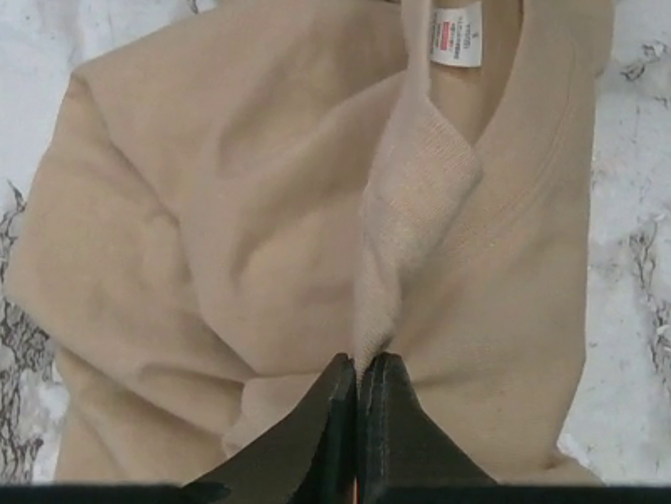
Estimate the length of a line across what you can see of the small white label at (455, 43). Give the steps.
Physical size: about 1.9 cm
Edges: (455, 9), (455, 66)
Size in pixels = 66 - 9 = 57 px
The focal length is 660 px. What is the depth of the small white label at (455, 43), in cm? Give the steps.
Distance from the camera = focal length * physical size / size in pixels = 660 * 1.9 / 57 = 22.0 cm
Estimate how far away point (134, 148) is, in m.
0.278
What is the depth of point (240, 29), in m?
0.284
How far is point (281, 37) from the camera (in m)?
0.280
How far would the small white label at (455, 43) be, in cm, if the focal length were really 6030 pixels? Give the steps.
Distance from the camera = focal length * physical size / size in pixels = 6030 * 1.9 / 57 = 201.0 cm
